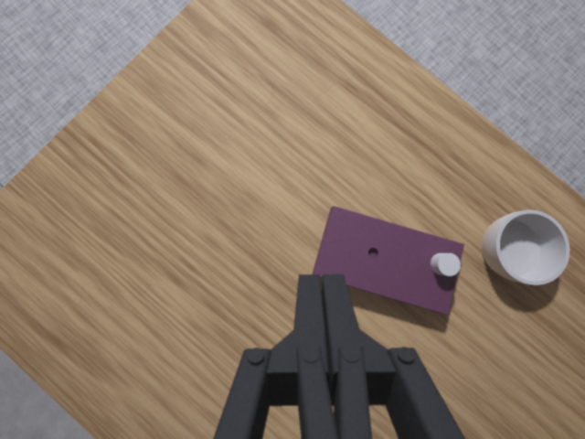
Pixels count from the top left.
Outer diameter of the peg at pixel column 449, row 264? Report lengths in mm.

roughly 14mm

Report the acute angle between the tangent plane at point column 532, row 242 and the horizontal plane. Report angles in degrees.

roughly 0 degrees

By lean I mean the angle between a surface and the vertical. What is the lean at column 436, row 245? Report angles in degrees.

roughly 90 degrees

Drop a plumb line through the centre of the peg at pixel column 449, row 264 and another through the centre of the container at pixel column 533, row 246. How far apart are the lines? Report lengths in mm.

roughly 61mm

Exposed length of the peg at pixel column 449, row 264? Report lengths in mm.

roughly 11mm

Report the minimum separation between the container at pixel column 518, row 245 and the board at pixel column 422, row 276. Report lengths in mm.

roughly 18mm

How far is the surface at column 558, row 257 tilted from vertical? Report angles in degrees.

roughly 3 degrees

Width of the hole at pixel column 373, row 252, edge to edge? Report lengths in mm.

roughly 7mm

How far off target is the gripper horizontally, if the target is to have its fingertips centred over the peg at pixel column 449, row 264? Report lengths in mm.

roughly 93mm

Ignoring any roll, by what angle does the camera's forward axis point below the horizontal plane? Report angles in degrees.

roughly 83 degrees

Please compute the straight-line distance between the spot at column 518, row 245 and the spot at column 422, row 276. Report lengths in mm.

roughly 81mm

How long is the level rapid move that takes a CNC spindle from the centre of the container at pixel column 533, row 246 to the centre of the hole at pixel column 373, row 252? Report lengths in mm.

roughly 106mm

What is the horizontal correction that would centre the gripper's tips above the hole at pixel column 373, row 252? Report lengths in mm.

roughly 49mm

